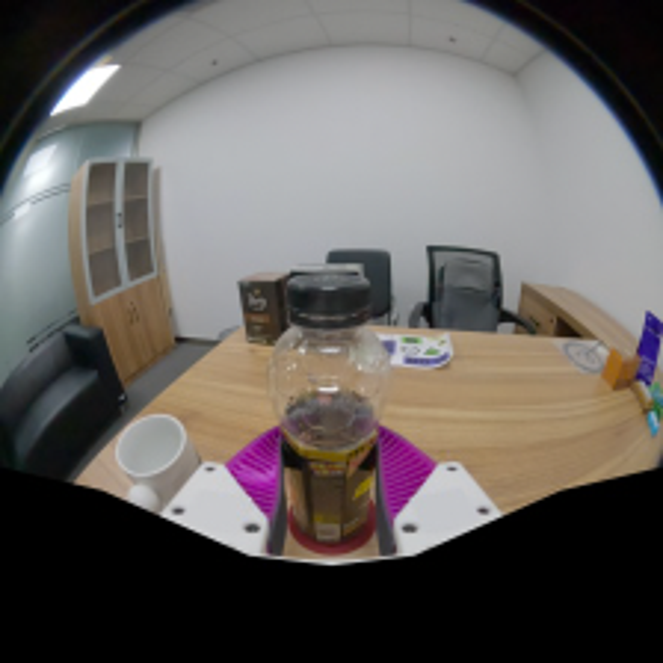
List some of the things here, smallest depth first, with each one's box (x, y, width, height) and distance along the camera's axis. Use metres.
white mug: [115, 414, 86, 98], 0.215 m
dark brown box: [240, 272, 50, 71], 0.528 m
black mesh office chair: [408, 246, 128, 88], 1.097 m
black mesh office chair: [326, 249, 74, 77], 1.392 m

